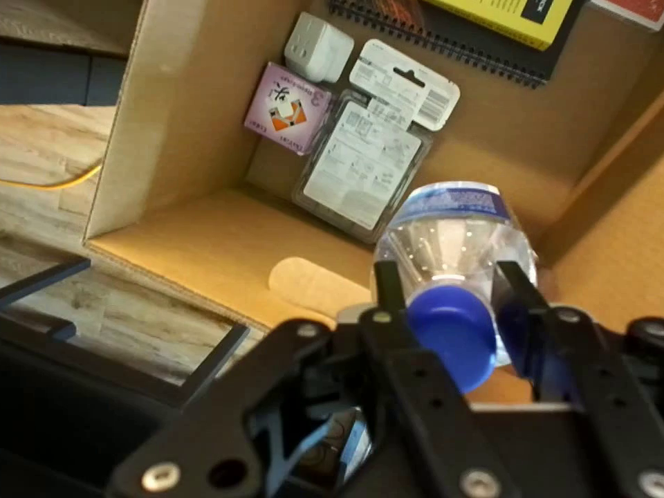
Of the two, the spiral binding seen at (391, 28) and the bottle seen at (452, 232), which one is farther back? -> For the spiral binding seen at (391, 28) versus the bottle seen at (452, 232), the deeper object is the spiral binding.
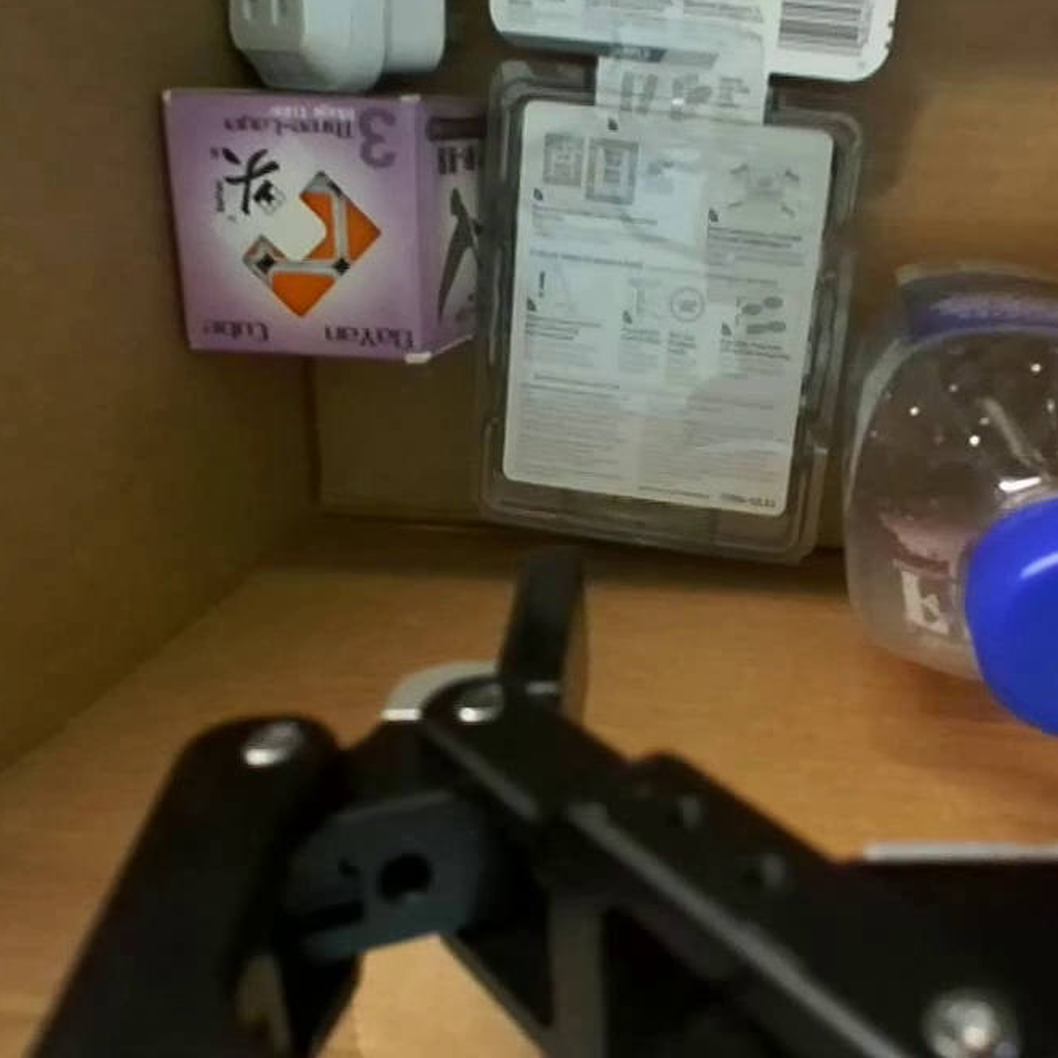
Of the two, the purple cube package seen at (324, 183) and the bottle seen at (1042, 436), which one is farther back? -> For the purple cube package seen at (324, 183) versus the bottle seen at (1042, 436), the deeper object is the purple cube package.
